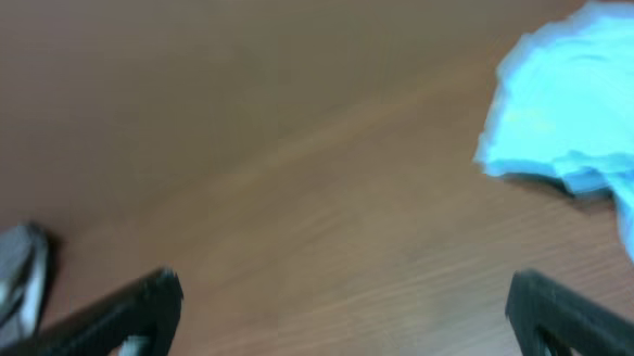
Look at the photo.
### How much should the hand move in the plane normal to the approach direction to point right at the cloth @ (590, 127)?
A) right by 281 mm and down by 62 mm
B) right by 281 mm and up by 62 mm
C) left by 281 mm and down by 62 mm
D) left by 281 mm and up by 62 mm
A

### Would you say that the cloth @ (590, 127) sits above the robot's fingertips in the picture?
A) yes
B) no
A

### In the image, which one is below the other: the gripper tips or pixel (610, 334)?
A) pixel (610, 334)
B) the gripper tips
A

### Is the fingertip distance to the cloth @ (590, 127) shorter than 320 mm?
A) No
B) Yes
A

